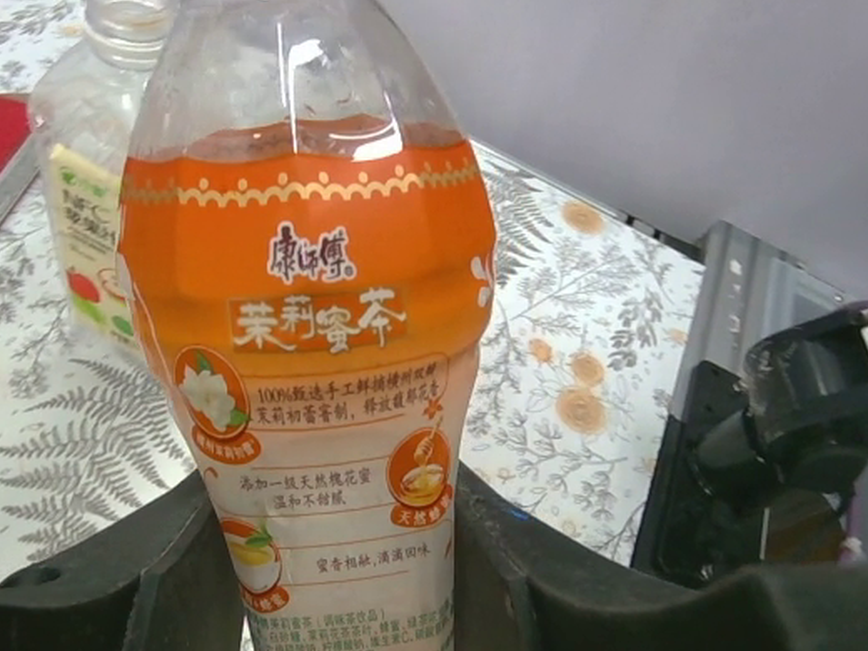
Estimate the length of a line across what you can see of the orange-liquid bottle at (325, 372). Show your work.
Real size ≈ 4.4 cm
Endpoints: (154, 371), (475, 374)
Size in the image = √((475 − 154)² + (374 − 371)²) = 321 px
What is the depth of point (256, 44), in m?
0.078
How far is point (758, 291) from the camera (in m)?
0.610
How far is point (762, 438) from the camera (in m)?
0.393
